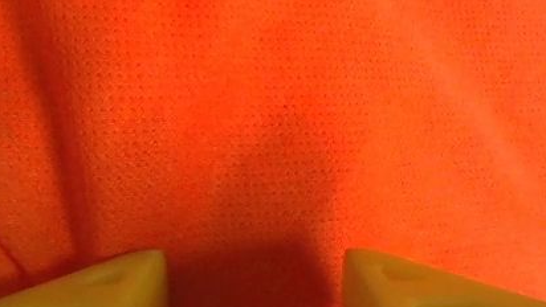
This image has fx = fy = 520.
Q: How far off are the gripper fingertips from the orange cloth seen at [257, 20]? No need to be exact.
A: 5 centimetres
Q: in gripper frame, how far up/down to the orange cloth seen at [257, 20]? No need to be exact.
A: 4 centimetres up
